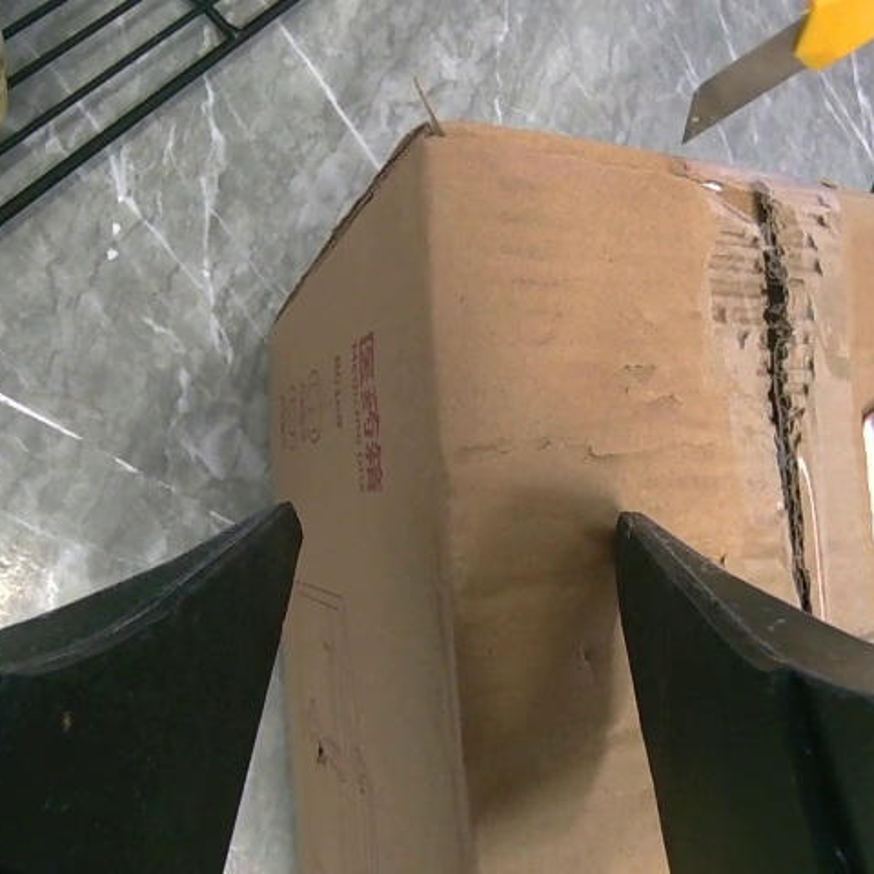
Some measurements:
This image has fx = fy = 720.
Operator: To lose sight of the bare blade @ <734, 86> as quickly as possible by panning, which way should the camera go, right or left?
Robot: left
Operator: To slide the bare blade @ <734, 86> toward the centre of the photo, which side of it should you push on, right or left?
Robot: right
